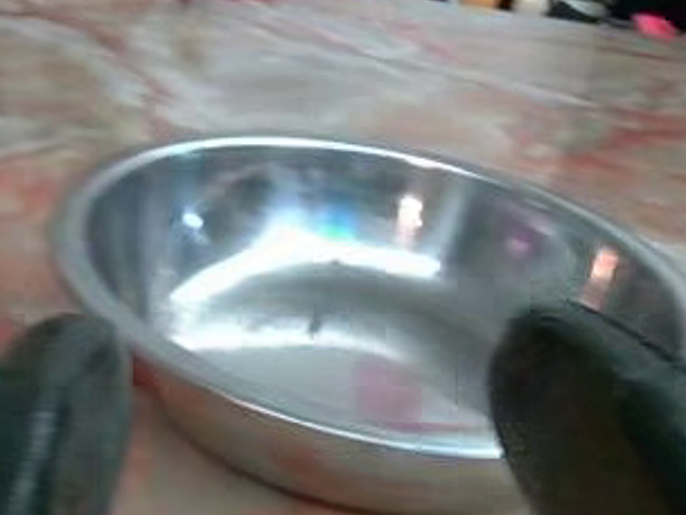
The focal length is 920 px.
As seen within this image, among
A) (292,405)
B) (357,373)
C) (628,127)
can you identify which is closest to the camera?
(292,405)

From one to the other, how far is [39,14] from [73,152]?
0.929 ft

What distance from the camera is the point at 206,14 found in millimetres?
708

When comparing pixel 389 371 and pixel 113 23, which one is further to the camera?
pixel 113 23

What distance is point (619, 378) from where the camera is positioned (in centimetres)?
8.1

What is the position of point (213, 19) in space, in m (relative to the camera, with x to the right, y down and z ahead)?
(-0.101, -0.184, 0.704)

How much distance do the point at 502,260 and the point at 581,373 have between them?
216 millimetres

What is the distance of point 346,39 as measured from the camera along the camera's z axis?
71.3 centimetres

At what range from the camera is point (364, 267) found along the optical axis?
1.019 ft

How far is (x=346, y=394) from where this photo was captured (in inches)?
10.10

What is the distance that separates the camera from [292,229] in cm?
30.3

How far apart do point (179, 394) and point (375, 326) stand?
106mm

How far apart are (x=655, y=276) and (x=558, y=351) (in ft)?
0.611

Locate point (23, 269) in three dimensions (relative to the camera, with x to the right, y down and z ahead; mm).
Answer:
(-103, 4, 287)

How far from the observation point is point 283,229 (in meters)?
0.302

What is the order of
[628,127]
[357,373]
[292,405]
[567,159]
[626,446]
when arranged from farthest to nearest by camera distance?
1. [628,127]
2. [567,159]
3. [357,373]
4. [292,405]
5. [626,446]

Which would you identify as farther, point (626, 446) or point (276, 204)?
point (276, 204)

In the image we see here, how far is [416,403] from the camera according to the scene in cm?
25.8

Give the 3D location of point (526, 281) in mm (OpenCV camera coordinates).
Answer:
(57, 8, 293)

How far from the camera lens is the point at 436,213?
31.1cm

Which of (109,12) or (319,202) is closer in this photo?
(319,202)

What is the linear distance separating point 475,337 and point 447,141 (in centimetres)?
23.7

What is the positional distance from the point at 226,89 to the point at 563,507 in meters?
0.467
